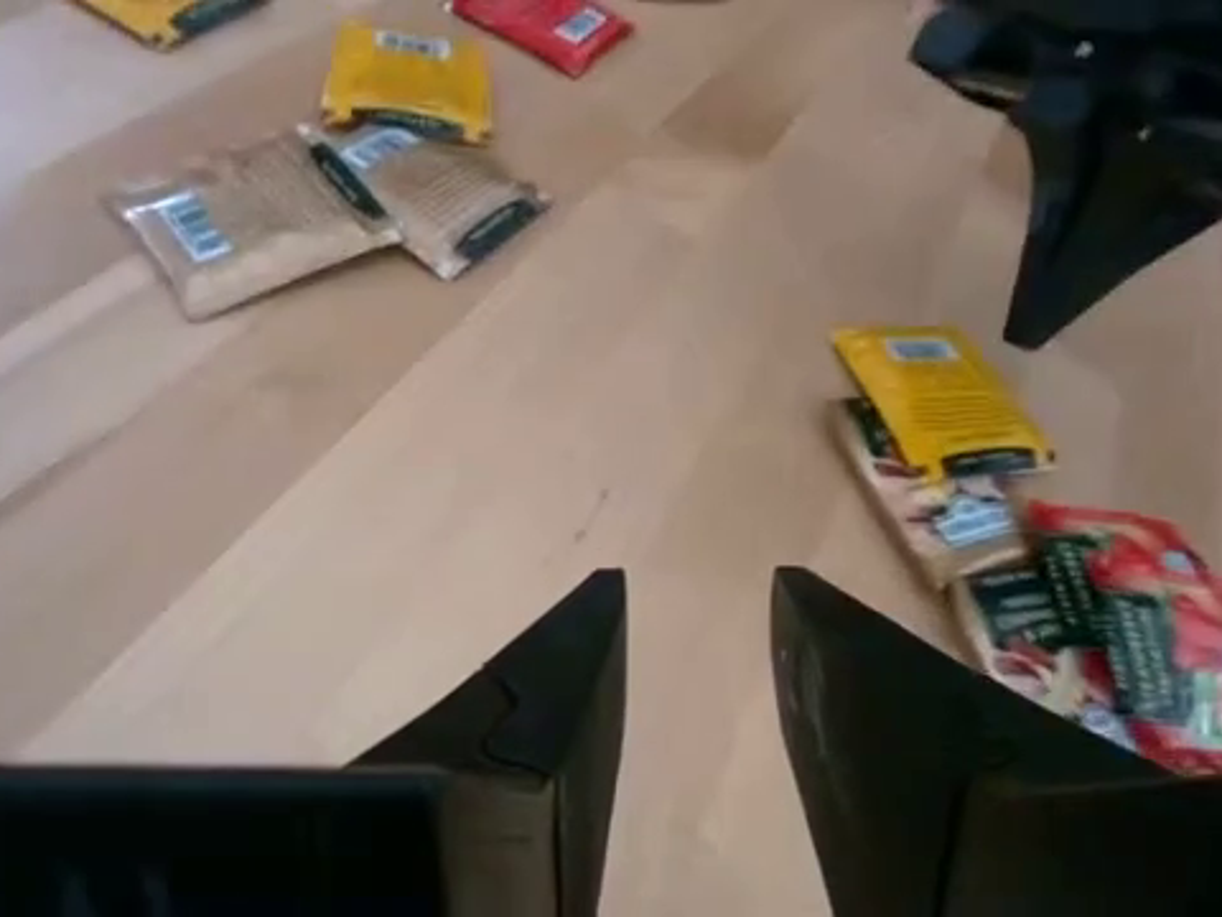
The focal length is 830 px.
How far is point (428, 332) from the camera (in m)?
0.273
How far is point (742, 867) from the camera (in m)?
0.203
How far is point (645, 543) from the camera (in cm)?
24.9
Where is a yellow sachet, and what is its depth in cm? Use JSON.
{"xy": [408, 80], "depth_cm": 33.6}
